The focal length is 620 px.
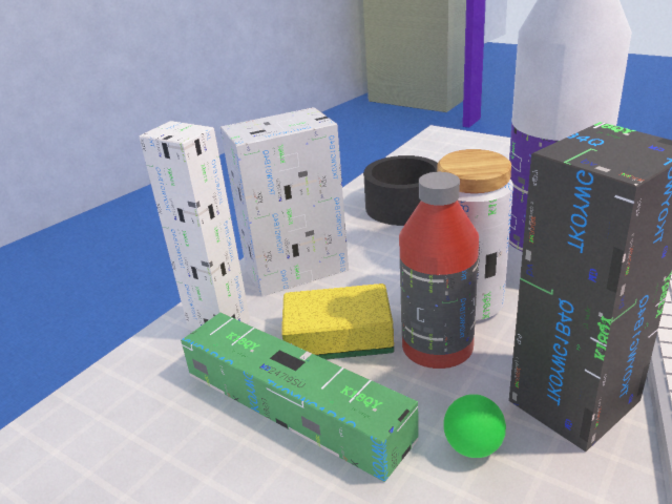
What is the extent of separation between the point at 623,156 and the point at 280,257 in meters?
0.342

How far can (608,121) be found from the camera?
505 millimetres

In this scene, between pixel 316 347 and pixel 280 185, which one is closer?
pixel 316 347

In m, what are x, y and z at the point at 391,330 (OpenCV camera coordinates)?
(0.046, 0.065, 0.520)

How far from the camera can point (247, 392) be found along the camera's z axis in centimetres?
48.2

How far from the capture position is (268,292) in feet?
2.040

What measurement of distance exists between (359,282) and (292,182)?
0.127 m

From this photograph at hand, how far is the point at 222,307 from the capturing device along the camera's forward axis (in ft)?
1.797

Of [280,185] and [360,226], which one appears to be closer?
[280,185]

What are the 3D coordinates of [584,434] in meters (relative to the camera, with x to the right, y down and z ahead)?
(0.171, 0.125, 0.422)

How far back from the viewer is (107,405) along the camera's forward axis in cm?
50.8

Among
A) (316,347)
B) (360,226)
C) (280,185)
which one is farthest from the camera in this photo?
(360,226)

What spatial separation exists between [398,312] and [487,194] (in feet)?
0.490

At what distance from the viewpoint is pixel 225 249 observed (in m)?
0.535

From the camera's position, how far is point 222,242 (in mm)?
529

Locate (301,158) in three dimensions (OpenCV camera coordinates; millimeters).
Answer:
(-31, -86, 569)

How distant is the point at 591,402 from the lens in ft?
1.330

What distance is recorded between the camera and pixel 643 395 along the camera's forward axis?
46.9cm

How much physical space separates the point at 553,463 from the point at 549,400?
0.042 metres

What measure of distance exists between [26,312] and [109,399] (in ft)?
6.365

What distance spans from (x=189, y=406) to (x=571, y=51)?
0.407m

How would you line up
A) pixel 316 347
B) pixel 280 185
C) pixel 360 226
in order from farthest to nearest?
1. pixel 360 226
2. pixel 280 185
3. pixel 316 347
